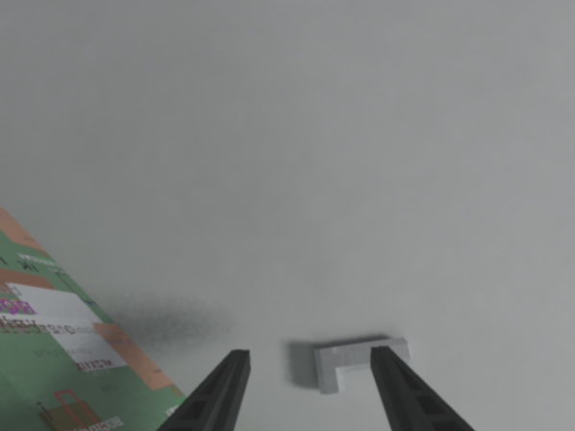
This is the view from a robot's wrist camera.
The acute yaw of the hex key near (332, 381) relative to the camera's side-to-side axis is 7°.
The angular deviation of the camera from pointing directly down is 21°.
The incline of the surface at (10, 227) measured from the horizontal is 90°.
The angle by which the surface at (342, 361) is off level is 1°.
